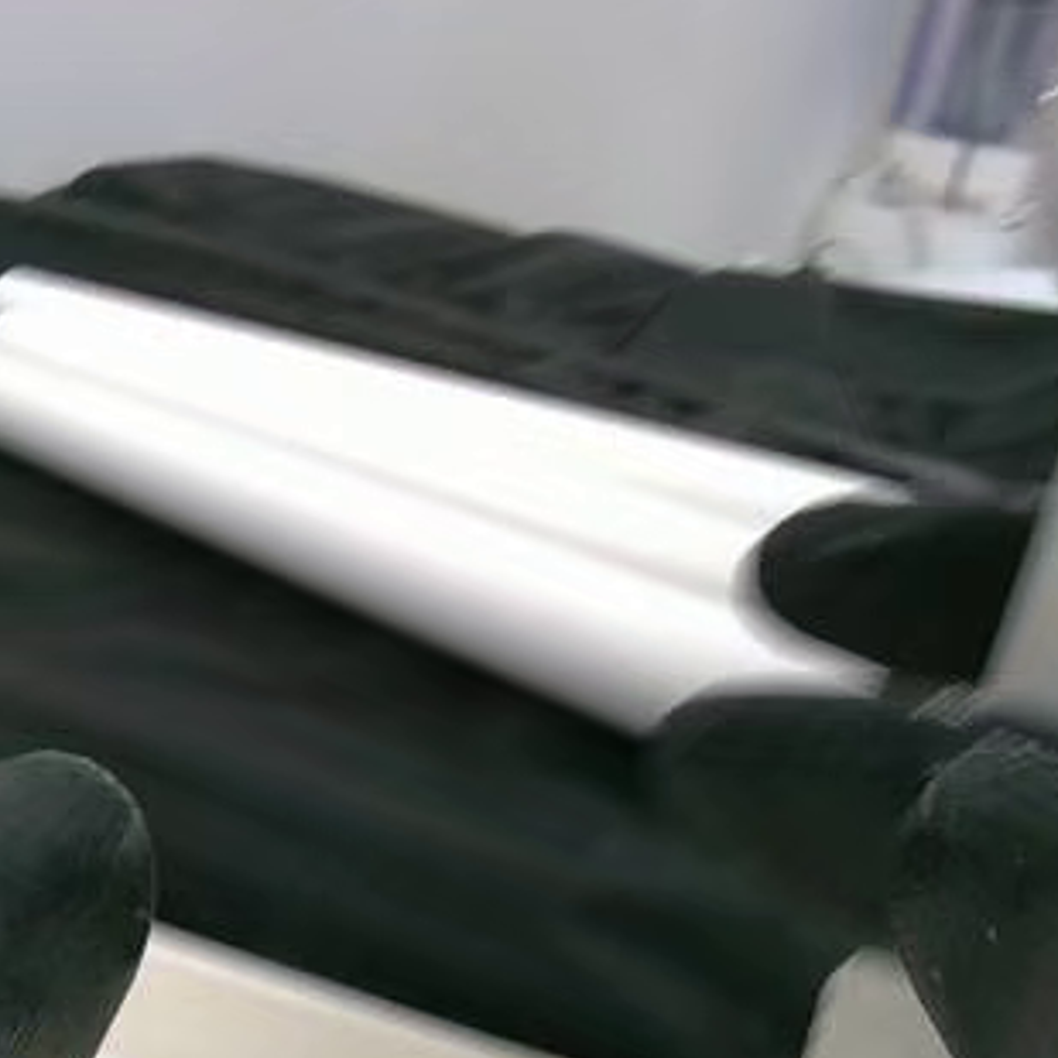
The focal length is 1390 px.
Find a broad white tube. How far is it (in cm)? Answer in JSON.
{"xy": [614, 641], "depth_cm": 32.7}
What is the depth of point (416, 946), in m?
0.274
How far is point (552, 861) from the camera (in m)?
0.284
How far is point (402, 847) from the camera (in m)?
0.292
